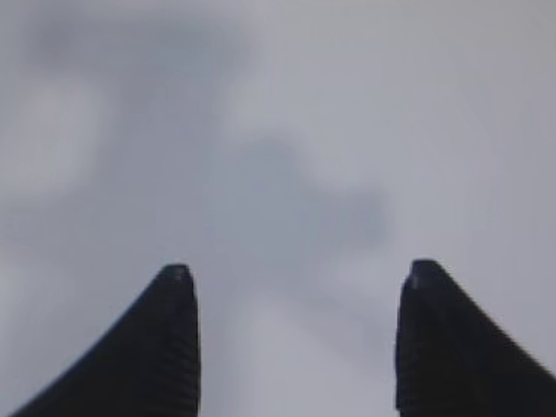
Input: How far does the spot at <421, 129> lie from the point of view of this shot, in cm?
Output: Estimated at 33.9 cm.
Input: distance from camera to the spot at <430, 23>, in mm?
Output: Roughly 350 mm.
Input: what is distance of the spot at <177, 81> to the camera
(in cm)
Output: It's 34.2 cm away.
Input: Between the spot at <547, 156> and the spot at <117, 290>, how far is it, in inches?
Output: roughly 8.0 in
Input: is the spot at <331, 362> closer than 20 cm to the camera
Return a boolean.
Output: false
